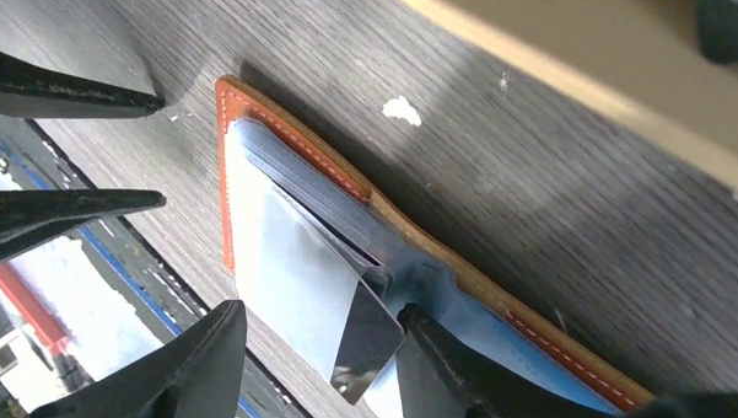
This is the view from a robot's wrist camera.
| more distant of point [520, 33] / point [258, 127] | point [258, 127] |
| which farther the shiny grey card seen at [366, 343] or point [532, 107] | the shiny grey card seen at [366, 343] |
| farther target (point [445, 272], point [139, 122]) | point [139, 122] |
| point [150, 358] distance from viewpoint | 96 mm |
| depth of point [120, 14] | 181 mm |
